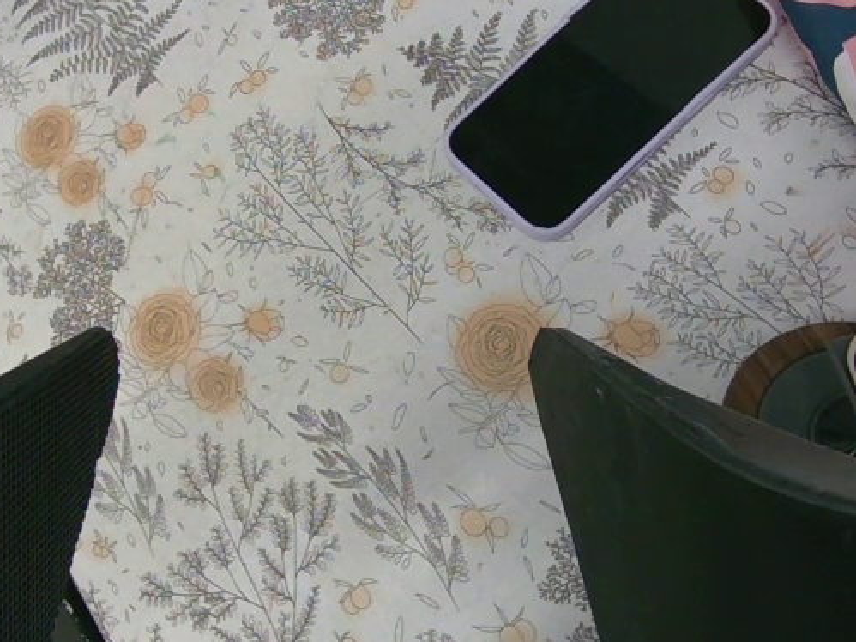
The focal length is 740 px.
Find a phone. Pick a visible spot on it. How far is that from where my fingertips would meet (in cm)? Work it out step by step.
Where the fingertips would meet: at (325, 347), depth ≈ 14.9 cm
Phone: at (582, 110), depth ≈ 34.2 cm
Forward = object depth - fingertip depth = 34.2 - 14.9 = 19.3 cm
Right of the fingertips ≈ 11.8 cm
Down from the fingertips ≈ -8.5 cm
Straight-line distance = √(forward² + right² + down²) = √(19.3² + 11.8² + (-8.5)²) = 24.2 cm
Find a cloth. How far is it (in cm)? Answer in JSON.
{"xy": [153, 40], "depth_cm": 43.9}
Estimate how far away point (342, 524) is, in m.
0.34
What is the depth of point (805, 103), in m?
0.33
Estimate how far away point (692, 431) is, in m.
0.09
